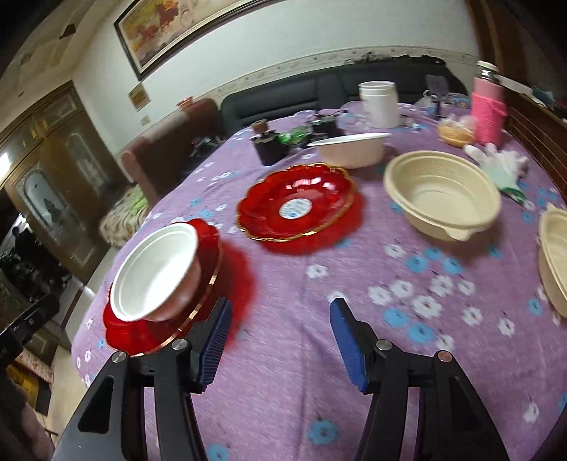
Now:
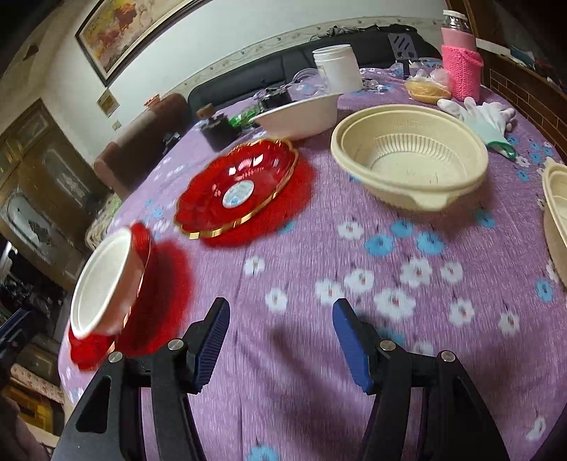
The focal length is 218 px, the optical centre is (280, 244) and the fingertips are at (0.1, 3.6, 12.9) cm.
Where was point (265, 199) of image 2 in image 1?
[325, 217]
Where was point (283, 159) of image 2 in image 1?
[338, 184]
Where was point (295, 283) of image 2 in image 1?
[352, 287]
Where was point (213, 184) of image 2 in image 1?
[270, 196]
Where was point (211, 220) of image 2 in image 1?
[271, 228]
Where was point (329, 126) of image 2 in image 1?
[377, 160]
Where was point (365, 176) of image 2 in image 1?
[410, 209]
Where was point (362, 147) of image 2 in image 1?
[406, 184]
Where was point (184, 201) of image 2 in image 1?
[244, 207]
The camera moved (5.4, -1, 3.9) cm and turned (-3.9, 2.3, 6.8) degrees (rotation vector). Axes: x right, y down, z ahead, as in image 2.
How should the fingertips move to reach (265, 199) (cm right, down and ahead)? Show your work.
In image 1: (325, 217)
Lens distortion: small
Corrected for the turn = (325, 217) rotated by (3.9, -2.3, -6.8) degrees = (312, 197)
Disparity in x = 312 − 265 = 47 px
Pixels from centre = 312 − 280 = 32 px
Depth = (focal length × move right − pixels from centre × move ahead) / disparity = (218 × 5.4 − 32 × 3.9) / 47 = (1177.2 − 124.8) / 47 = 1052.4 / 47 = 22.4 cm
Right of the camera = (x − centre x) × depth / focal length = (265 − 280) × 22.4 / 218 = -1.5 cm
Down from the camera = (y − centre y) × depth / focal length = (199 − 244) × 22.4 / 218 = -4.6 cm
Offset = (right, down, depth) − fingertips = (-1.5, -4.6, 22.4) − (0.1, 3.6, 12.9) = (-1.6, -8.2, 9.5) cm
If I closed now, would that point be between the fingertips? no
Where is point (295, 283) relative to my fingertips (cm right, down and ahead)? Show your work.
In image 1: (352, 287)
Lens distortion: too large to triangulate
Estimated depth ≈ 16.3 cm
Right of the camera = (x − centre x) × depth / focal length = (295 − 280) × 16.3 / 218 = 1.1 cm
Down from the camera = (y − centre y) × depth / focal length = (283 − 244) × 16.3 / 218 = 2.9 cm
Offset = (right, down, depth) − fingertips = (1.1, 2.9, 16.3) − (0.1, 3.6, 12.9) = (1.0, -0.7, 3.4) cm
If I closed now, would that point be between the fingertips? no
